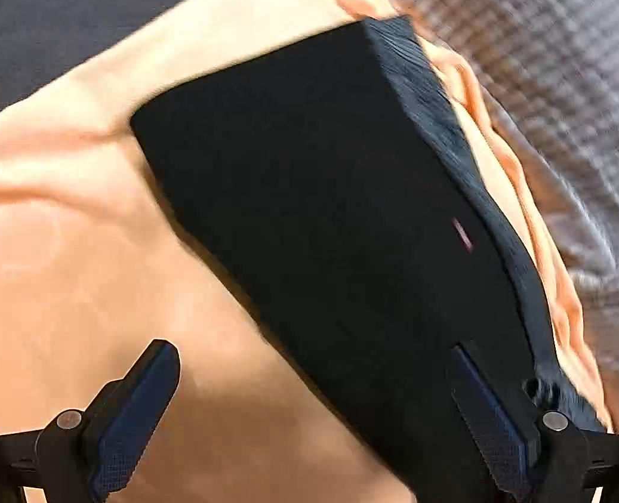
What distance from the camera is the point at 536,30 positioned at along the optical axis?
0.217 metres

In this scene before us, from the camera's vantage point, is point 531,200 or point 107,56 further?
point 531,200

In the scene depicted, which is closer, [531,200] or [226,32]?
[226,32]

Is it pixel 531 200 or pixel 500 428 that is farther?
pixel 531 200

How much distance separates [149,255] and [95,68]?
9.3 cm

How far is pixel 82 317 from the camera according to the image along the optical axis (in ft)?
0.428

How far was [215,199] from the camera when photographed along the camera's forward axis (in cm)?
16.1

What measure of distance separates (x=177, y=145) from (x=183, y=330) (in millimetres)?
83

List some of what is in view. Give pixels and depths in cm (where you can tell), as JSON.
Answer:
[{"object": "grey-blue patterned waistband", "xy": [433, 103]}, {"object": "orange cloth", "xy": [9, 283], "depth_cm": 11.4}]

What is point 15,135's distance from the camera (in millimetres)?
112

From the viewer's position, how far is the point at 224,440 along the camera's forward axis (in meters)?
0.153

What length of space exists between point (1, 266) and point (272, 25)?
190mm

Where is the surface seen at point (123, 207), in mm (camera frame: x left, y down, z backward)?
(79, -19, -142)

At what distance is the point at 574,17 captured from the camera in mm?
193

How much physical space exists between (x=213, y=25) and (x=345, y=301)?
162 mm

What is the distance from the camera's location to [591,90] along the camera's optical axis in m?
0.220

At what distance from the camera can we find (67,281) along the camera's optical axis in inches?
5.05

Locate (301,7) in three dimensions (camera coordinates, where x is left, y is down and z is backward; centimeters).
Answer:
(0.5, -16.1, -20.4)
